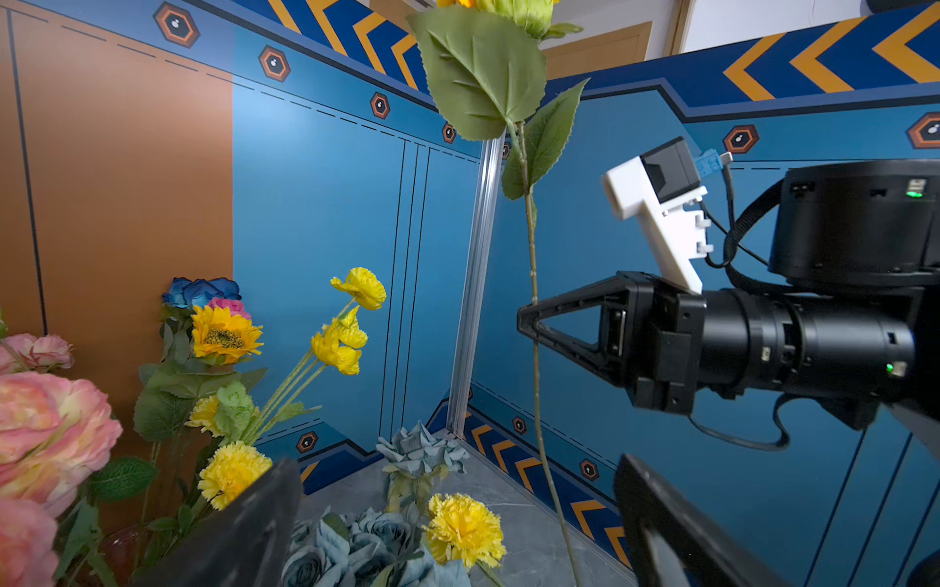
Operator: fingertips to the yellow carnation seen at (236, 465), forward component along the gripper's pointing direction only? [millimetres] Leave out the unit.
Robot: 152
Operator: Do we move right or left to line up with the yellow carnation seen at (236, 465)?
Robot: left
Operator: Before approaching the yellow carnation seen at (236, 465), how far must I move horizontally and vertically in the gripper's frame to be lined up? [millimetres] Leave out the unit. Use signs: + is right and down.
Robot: (-219, 204)
